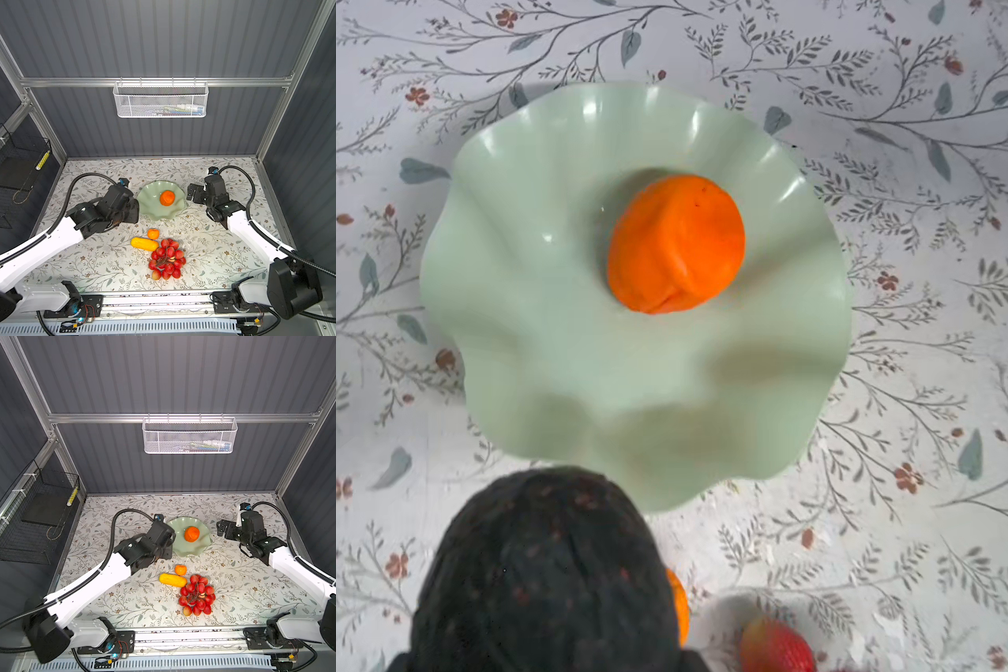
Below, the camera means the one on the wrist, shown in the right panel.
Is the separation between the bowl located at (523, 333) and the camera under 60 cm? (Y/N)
Y
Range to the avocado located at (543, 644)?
7.0 cm
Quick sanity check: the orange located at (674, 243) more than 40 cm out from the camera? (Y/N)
N
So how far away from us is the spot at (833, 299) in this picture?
32.1 cm
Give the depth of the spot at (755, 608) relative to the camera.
31.3 cm
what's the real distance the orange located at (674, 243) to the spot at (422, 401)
16.1 cm
